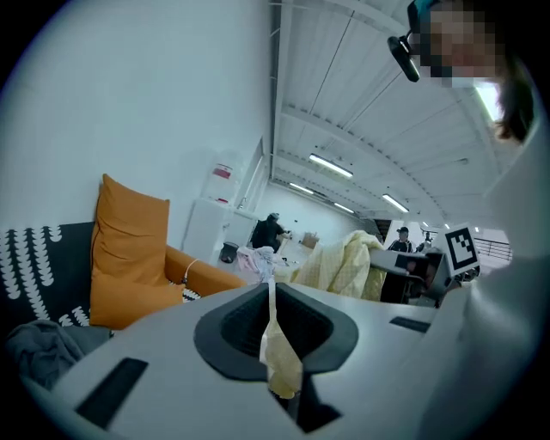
Input: Now determine: the spot at pixel <315, 216> or the spot at pixel <377, 141>, which is farther from the camera?
[1] the spot at pixel <315, 216>
[2] the spot at pixel <377, 141>
Output: 1
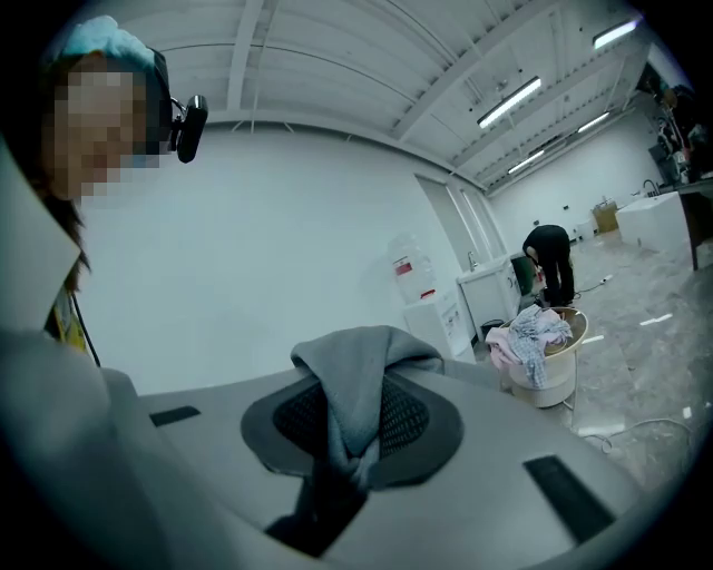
Input: Now determine: the cloth at pixel <357, 380> or the spot at pixel <217, 193>, which is farther from the camera?
[1] the cloth at pixel <357, 380>
[2] the spot at pixel <217, 193>
Output: 2
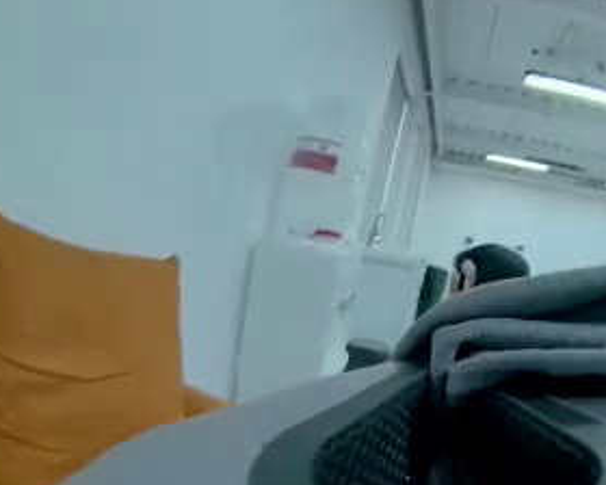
Input: Now determine: the spot at pixel <477, 163> or the spot at pixel <338, 319>, which is farther from the camera?
[1] the spot at pixel <338, 319>
[2] the spot at pixel <477, 163>
Output: 2
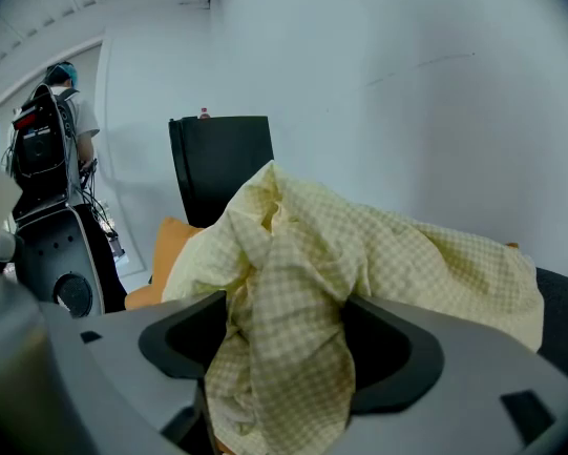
Input: Now determine: the spot at pixel <365, 201> or the cloth at pixel <293, 301>, which is farther from the camera?
[1] the spot at pixel <365, 201>
[2] the cloth at pixel <293, 301>
Output: 1
